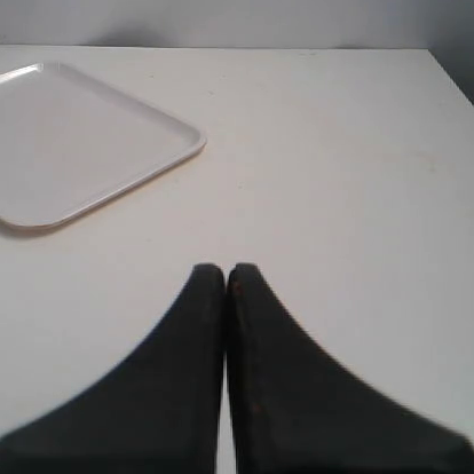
How far must the arm move sideways so the gripper is aligned with the tray at (40,140), in metres? Tell me briefly.
Answer: Should be 0.159 m to the left.
If the hand keeps moving straight where it points, how far until the fingertips are level with the tray at (40,140), in metres? Tell me briefly.
Answer: Roughly 0.400 m.
